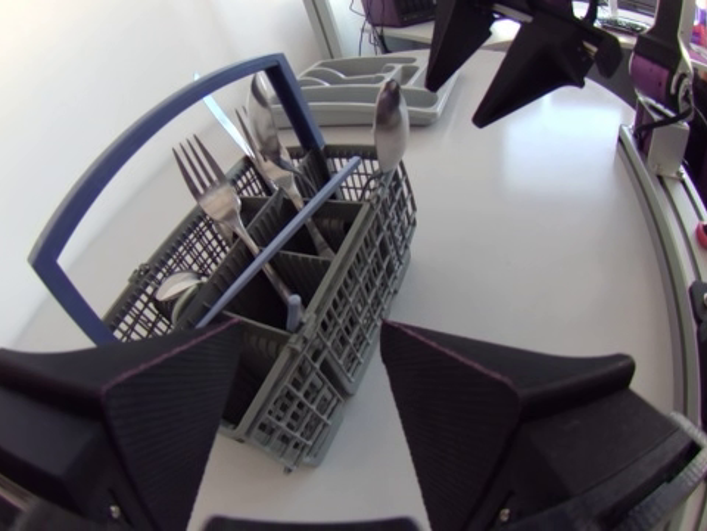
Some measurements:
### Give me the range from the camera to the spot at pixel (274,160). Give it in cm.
21.5 centimeters

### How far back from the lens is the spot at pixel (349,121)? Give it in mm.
531 millimeters

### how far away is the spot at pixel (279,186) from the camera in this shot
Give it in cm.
22.9 centimeters

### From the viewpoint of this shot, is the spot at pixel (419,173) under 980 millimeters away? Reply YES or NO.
YES

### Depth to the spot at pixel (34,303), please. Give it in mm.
419 millimeters

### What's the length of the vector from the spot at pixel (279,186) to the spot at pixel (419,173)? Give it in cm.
23.3 centimeters

